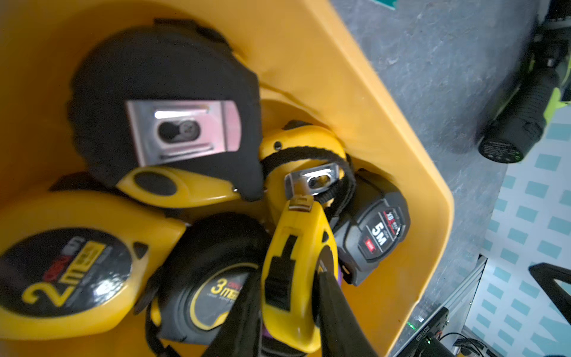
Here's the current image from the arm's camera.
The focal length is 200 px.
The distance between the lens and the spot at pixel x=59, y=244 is 68 mm.
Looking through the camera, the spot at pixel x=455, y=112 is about 239 mm away.
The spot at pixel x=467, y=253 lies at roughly 444 mm from the camera.
